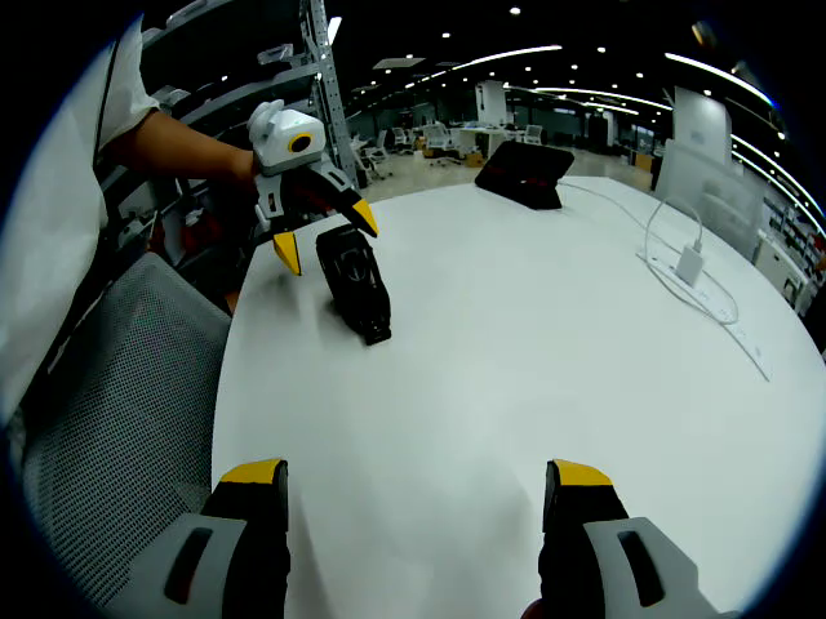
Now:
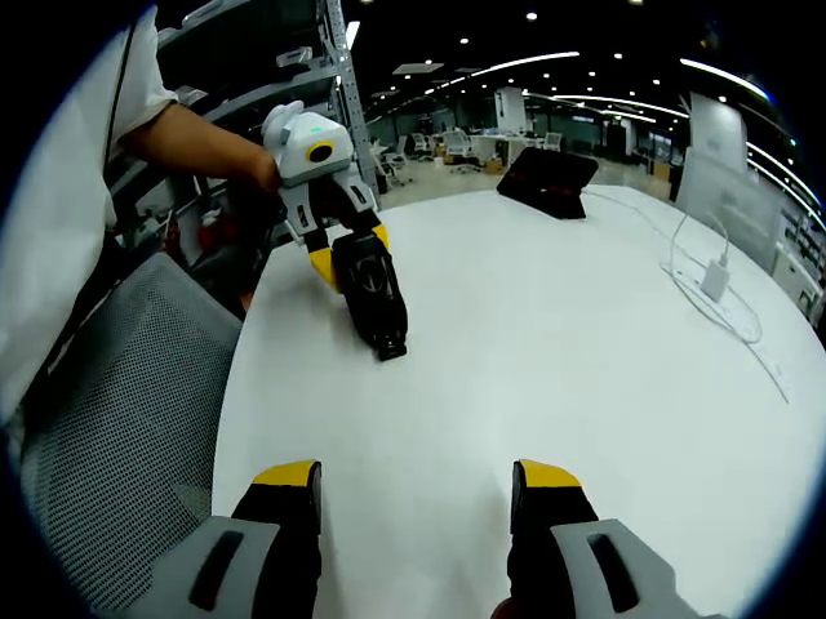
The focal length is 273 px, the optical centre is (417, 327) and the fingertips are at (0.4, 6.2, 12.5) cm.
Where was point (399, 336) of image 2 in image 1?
[384, 320]
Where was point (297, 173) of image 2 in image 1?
[279, 162]
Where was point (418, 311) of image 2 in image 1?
[401, 300]
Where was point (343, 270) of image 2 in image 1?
[329, 262]
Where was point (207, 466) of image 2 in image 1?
[204, 462]
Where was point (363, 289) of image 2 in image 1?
[348, 279]
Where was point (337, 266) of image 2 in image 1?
[322, 259]
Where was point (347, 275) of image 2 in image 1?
[333, 267]
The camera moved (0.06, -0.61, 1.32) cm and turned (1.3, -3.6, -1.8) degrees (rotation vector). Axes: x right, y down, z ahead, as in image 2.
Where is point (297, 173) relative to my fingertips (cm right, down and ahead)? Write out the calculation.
In image 1: (279, 162)
Lens distortion: too large to triangulate
Depth ≈ 21.5 cm
Right of the camera ≈ -11.5 cm
Down from the camera ≈ -14.9 cm
From the fingertips = (right, down, depth) − fingertips = (-11.5, -14.9, 21.5) − (0.4, 6.2, 12.5) = (-11.9, -21.1, 9.0) cm
Would closing now pinch that exact spot? no
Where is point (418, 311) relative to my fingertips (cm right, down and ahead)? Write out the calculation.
In image 1: (401, 300)
Lens distortion: small
Corrected for the turn = (401, 300) rotated by (-1.3, 3.6, 1.8) degrees = (419, 306)
Disparity in y = 306 − 311 = -5 px, too small to triangulate
Depth ≈ 26.3 cm
Right of the camera = (x − centre x) × depth ÷ focal length = (418 − 417) × 26.3 ÷ 273 = 0.1 cm
Down from the camera = (y − centre y) × depth ÷ focal length = (311 − 327) × 26.3 ÷ 273 = -1.5 cm
From the fingertips = (right, down, depth) − fingertips = (0.1, -1.5, 26.3) − (0.4, 6.2, 12.5) = (-0.3, -7.7, 13.8) cm
Would closing now pinch that exact spot? no
